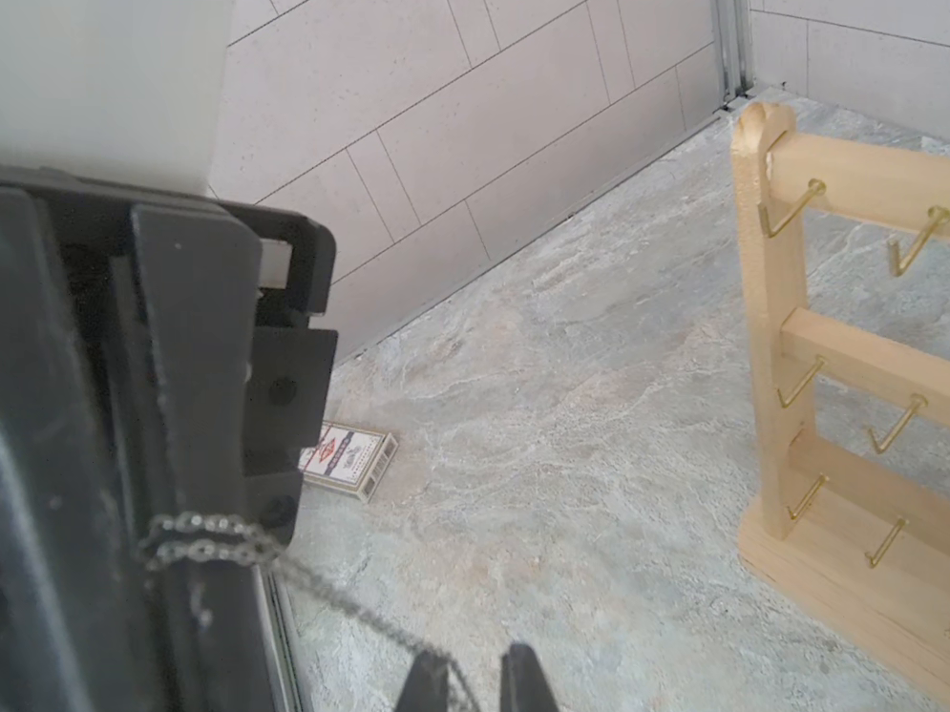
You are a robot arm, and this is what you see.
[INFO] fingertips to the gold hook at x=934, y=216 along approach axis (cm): 13.9
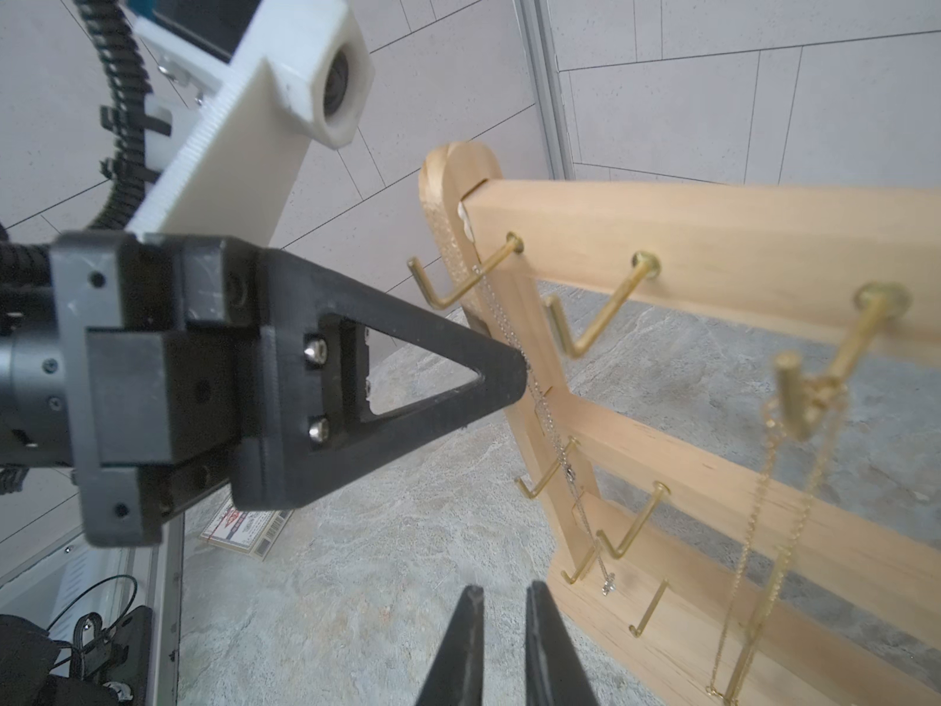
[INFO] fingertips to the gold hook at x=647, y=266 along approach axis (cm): 2.4
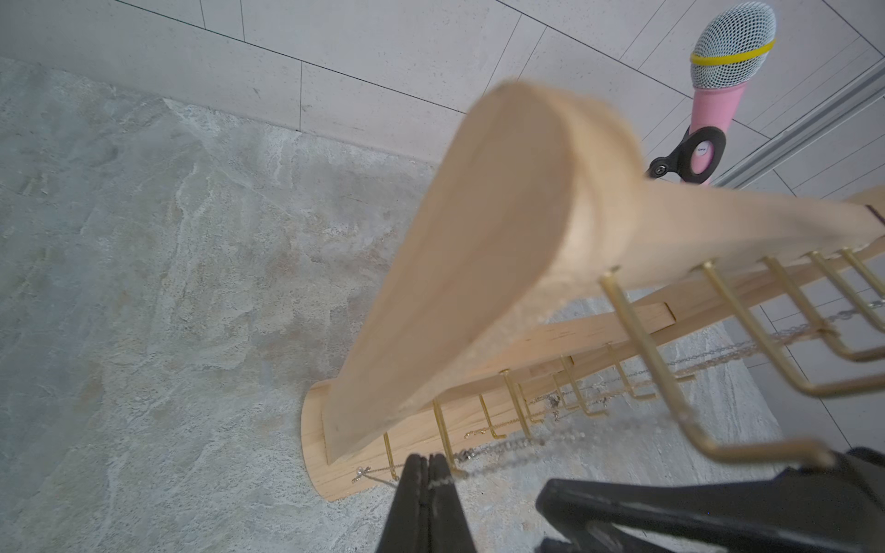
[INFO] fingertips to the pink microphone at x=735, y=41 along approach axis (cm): 23.2
